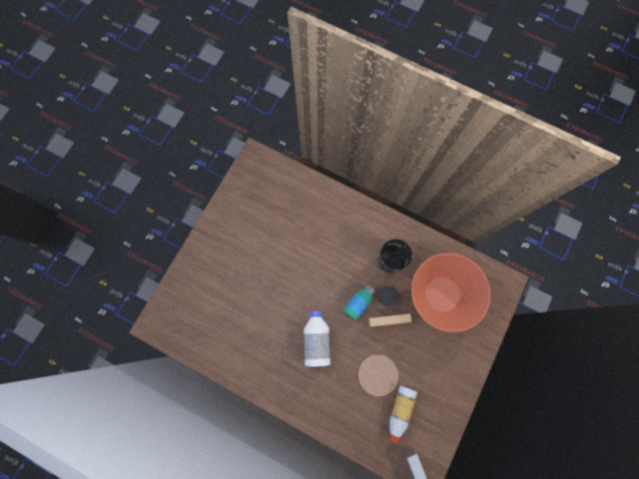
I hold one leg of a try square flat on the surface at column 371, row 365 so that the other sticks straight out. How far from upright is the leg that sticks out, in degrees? Roughly 0 deg
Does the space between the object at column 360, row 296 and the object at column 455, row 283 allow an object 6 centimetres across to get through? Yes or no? Yes
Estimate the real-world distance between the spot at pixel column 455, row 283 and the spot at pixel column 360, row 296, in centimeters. Roughly 27 centimetres
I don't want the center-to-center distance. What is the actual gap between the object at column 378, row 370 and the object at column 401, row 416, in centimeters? Roughly 1 centimetre
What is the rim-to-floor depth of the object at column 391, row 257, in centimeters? Roughly 10 centimetres
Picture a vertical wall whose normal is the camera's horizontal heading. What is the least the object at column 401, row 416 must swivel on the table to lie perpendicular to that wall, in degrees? Roughly 19 deg
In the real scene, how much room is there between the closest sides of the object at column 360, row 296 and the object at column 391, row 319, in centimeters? Roughly 2 centimetres
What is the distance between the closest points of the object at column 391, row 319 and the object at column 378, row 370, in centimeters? Roughly 7 centimetres
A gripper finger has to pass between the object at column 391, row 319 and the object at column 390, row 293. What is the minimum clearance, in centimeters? Roughly 3 centimetres
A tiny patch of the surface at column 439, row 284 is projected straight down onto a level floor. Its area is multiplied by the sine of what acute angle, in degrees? Roughly 90 deg
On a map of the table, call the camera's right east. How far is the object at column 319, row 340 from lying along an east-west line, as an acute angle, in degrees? Roughly 88 deg
